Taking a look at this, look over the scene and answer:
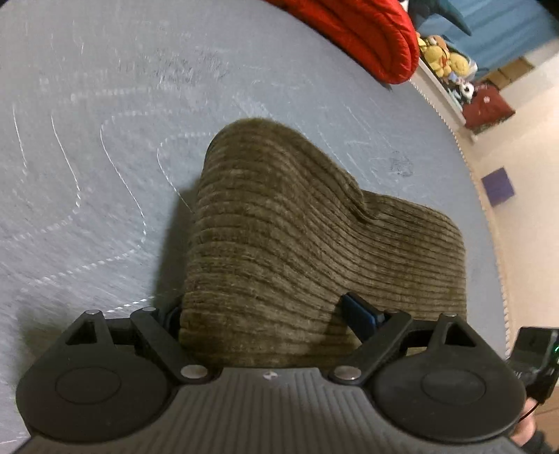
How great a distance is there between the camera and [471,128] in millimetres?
1269

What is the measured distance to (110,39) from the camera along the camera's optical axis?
26.6cm

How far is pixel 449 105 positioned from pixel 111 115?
5.821 ft

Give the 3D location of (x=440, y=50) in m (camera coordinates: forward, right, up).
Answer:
(1.077, 1.075, 1.156)

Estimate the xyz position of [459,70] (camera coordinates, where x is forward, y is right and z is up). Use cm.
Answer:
(110.7, 122.7, 105.7)

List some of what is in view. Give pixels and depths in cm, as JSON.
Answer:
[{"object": "red folded quilt", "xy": [367, 31], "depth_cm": 55.7}, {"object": "grey-blue bed", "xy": [104, 139], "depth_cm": 22.3}]

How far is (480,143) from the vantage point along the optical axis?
132.4 centimetres

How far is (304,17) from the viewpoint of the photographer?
0.584 m

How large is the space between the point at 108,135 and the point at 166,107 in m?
0.085

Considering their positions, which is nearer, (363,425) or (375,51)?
(363,425)

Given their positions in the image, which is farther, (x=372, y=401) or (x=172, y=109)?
(x=172, y=109)

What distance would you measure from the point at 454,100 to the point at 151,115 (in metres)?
1.857

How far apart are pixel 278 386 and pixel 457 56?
1.967 metres

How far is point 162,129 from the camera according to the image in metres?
0.265

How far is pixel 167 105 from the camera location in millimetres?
278

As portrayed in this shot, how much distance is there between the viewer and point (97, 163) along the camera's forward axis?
212mm

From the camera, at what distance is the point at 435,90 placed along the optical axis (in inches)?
46.08

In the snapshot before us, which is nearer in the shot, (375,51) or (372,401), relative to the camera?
(372,401)
